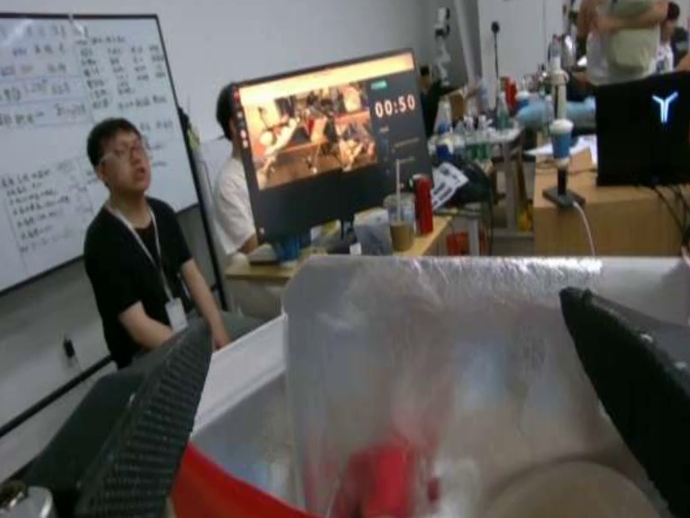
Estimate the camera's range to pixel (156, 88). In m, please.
Approximately 2.54 metres.
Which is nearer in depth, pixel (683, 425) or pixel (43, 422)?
Pixel (683, 425) is nearer.
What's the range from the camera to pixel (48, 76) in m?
Depth: 2.06 metres.
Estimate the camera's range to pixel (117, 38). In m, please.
I'd estimate 2.35 metres.
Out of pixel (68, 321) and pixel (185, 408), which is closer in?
Pixel (185, 408), it seems.
